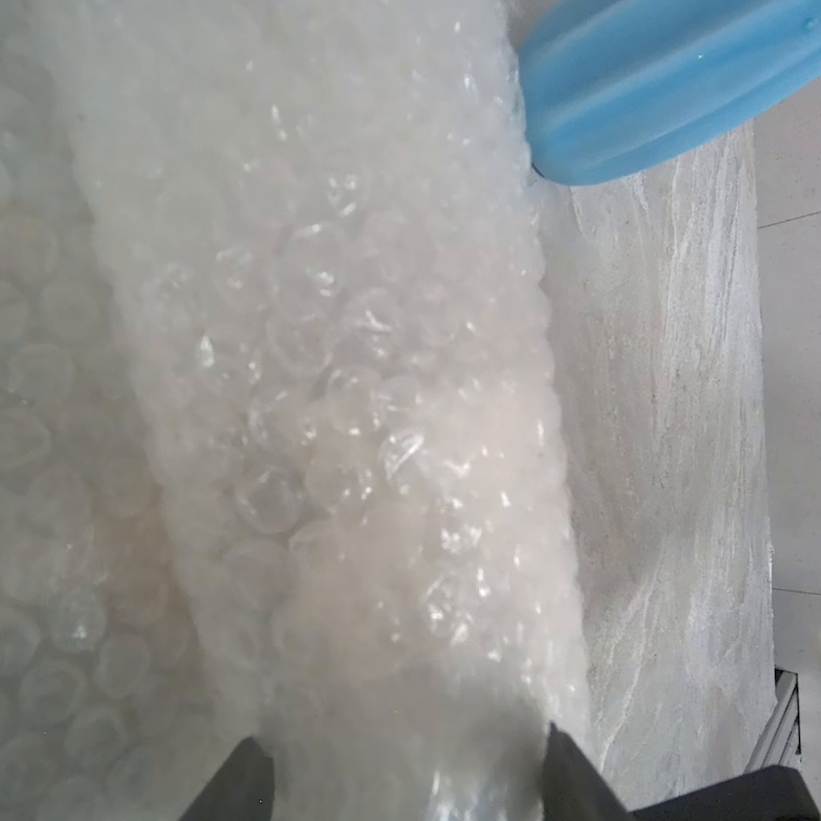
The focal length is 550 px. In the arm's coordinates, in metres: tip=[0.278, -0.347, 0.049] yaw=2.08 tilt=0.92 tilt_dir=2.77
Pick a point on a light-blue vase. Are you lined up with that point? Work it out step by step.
Light-blue vase: pixel (702, 60)
Going straight down, the gripper lands at: (412, 740)
Error right in the image: about 0.091 m
Error up in the image: about 0.151 m
Image right, in the arm's axes = (cos(yaw), sin(yaw)) = (cos(2.08), sin(2.08)) = (-0.487, 0.873)
Image up, in the arm's axes = (-sin(yaw), cos(yaw)) = (-0.873, -0.487)
Move = error right * image right + error up * image up = 0.091 * (-0.487, 0.873) + 0.151 * (-0.873, -0.487) = (-0.176, 0.006) m
Goal = tip + move = (0.278, -0.347) + (-0.176, 0.006) = (0.102, -0.341) m
Distance to move = sqrt((-0.176)^2 + 0.006^2) = 0.176 m
Lined up (within 0.02 m)? 0.176 >= 0.02, so no
